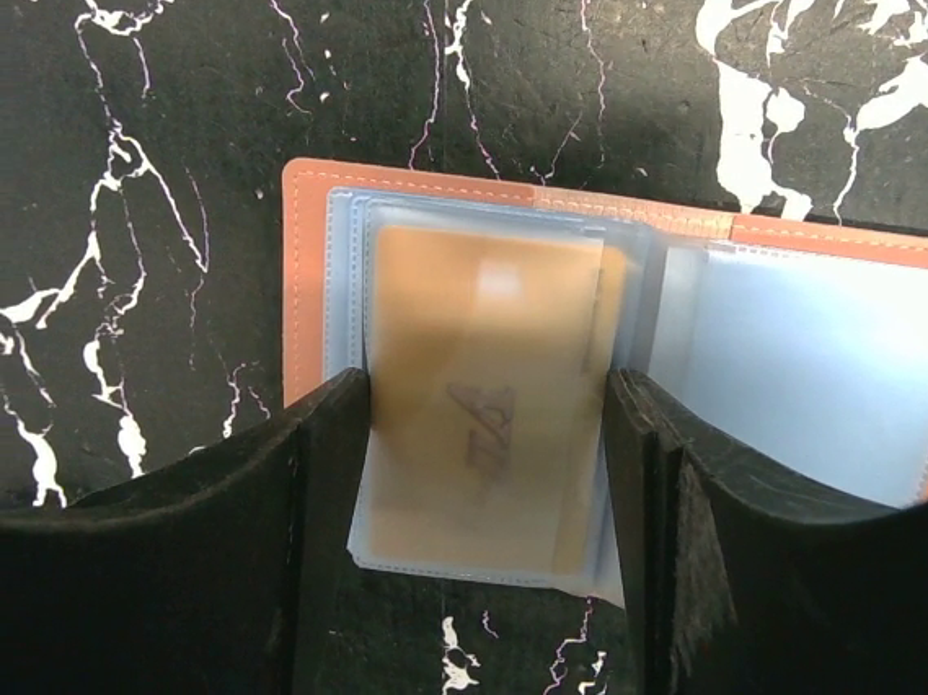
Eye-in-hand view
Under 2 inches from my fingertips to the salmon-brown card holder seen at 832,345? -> No.
